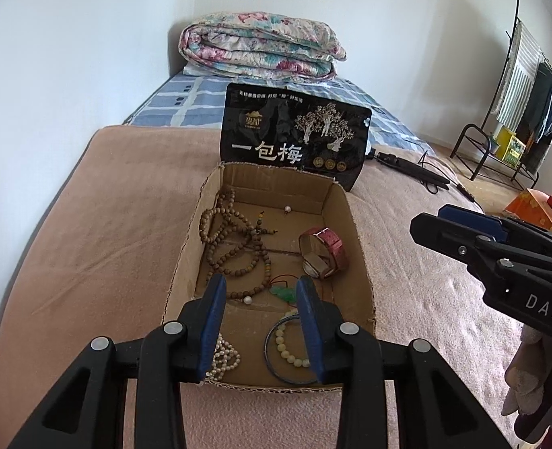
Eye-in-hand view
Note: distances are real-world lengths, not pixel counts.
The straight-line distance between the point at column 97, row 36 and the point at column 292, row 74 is 87.0 centimeters.
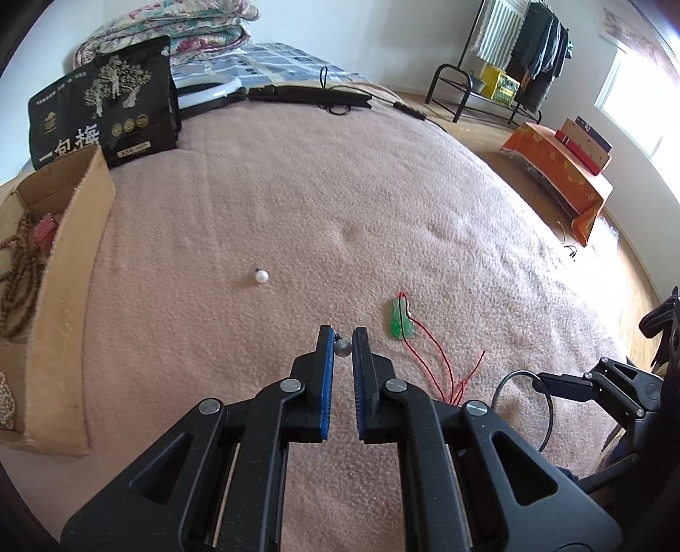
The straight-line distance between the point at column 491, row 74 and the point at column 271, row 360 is 230.9 centimeters.
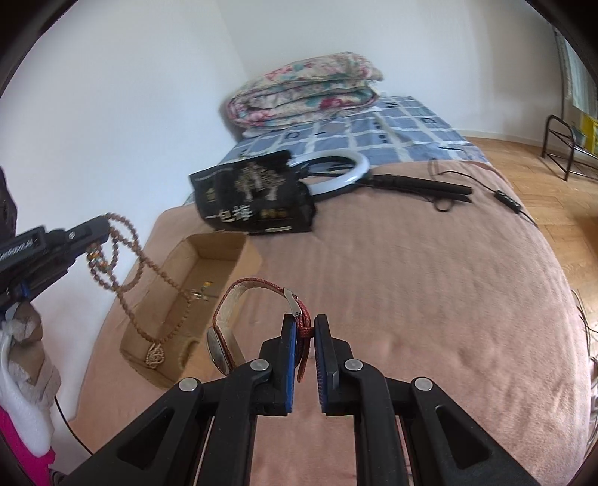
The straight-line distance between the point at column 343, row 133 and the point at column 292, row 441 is 89.9 centimeters.
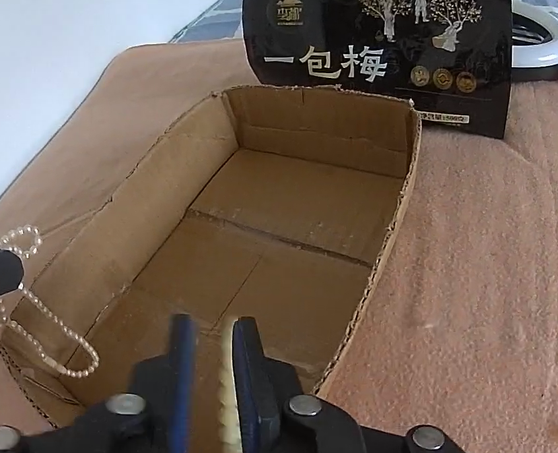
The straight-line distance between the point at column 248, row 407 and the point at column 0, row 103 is 49.9 centimeters.
